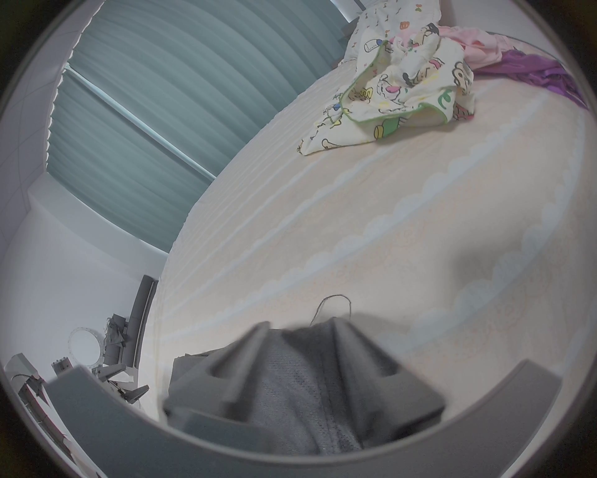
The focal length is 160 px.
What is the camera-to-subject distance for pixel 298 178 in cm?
23.4

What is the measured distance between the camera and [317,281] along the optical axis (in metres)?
0.130

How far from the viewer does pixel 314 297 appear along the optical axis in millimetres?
124

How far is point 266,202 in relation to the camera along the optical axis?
265 mm

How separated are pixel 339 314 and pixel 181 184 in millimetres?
1876

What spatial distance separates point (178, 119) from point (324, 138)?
1536 mm

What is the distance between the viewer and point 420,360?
0.200ft

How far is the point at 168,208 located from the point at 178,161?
2.049 feet

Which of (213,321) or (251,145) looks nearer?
(213,321)

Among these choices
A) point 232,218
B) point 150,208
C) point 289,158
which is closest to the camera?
point 289,158

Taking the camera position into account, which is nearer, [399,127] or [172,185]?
[399,127]

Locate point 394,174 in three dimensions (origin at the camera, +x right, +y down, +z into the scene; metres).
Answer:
(0.088, -0.060, 0.128)

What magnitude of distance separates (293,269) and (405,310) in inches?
3.95

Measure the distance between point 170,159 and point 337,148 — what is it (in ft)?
5.589

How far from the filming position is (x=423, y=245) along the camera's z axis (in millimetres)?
89

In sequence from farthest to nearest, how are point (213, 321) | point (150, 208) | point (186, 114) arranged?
point (150, 208)
point (186, 114)
point (213, 321)

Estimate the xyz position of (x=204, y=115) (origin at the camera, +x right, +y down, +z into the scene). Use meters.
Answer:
(-0.761, -1.007, 0.994)

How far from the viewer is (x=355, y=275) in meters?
0.112

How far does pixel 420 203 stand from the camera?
0.330 feet

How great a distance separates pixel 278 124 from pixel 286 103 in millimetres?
737

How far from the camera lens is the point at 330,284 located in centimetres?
12.1

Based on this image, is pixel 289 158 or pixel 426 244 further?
pixel 289 158

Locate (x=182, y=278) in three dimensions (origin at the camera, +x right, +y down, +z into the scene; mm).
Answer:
(-362, 120, 431)
